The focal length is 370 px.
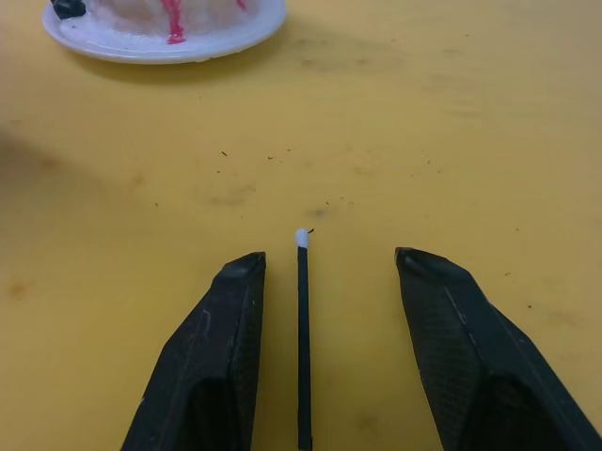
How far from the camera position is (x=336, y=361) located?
9.2cm

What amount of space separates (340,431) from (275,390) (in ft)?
0.058

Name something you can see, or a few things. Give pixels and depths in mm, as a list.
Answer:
- match (304,329): 97 mm

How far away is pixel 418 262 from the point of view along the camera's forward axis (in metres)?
0.088

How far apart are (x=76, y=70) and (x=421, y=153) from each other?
0.538 feet

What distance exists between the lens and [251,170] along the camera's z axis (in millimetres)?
136

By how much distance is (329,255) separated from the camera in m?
0.114

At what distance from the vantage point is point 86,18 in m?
0.174

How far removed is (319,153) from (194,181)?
4.9 centimetres

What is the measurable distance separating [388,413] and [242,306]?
4.4 cm

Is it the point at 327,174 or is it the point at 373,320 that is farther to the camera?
the point at 327,174

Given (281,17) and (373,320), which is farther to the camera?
(281,17)

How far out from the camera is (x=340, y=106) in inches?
6.60

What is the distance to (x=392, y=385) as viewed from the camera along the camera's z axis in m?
0.089

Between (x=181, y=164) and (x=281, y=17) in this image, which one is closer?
(x=181, y=164)

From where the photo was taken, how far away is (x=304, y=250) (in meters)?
0.114

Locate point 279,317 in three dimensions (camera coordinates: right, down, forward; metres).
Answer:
(-0.006, 0.026, 0.099)

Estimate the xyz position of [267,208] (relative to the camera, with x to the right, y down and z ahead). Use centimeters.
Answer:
(-1.2, -0.5, 12.5)
